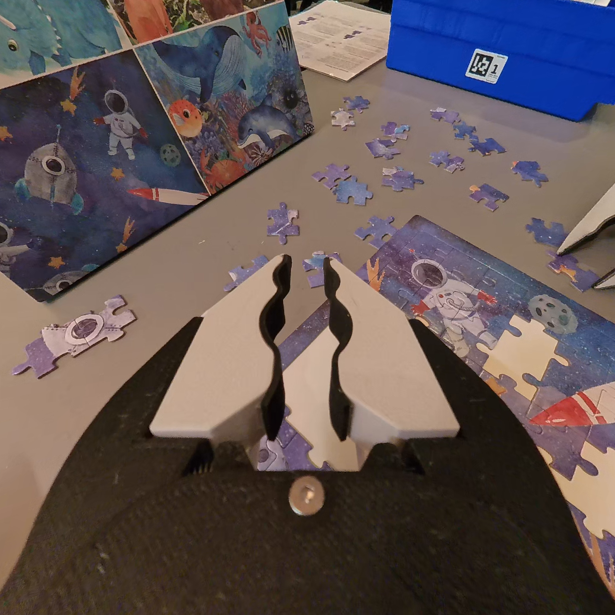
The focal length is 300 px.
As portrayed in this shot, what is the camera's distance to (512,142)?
1.091 feet

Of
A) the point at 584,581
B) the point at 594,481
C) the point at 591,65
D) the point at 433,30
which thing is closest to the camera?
the point at 584,581

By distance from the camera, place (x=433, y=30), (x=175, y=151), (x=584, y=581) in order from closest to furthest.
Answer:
(x=584, y=581) → (x=175, y=151) → (x=433, y=30)

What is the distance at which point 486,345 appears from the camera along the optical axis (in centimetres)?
20.5

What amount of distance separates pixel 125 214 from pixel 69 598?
240mm

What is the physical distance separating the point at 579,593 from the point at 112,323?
23.8 centimetres

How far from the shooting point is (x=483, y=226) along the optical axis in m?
0.263

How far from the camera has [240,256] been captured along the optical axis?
0.787 ft

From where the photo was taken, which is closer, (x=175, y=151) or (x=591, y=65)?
(x=175, y=151)

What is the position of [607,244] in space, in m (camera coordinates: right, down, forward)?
(0.261, -0.056, 0.254)

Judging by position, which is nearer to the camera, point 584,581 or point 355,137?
point 584,581

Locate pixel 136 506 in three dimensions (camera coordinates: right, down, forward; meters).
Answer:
(-0.028, 0.032, 0.051)

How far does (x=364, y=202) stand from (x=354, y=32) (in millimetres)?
427

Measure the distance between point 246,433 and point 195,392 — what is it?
16 mm

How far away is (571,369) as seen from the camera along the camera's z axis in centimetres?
19.7

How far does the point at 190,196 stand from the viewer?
0.842ft

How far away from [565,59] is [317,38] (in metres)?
0.355

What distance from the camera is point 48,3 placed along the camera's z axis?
163 mm

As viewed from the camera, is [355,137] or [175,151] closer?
[175,151]

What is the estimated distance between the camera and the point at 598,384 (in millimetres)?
192

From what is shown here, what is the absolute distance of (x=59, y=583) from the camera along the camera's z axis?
44 millimetres

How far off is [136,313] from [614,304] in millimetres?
352

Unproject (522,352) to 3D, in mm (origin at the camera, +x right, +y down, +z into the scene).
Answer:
(146, 30, 203)
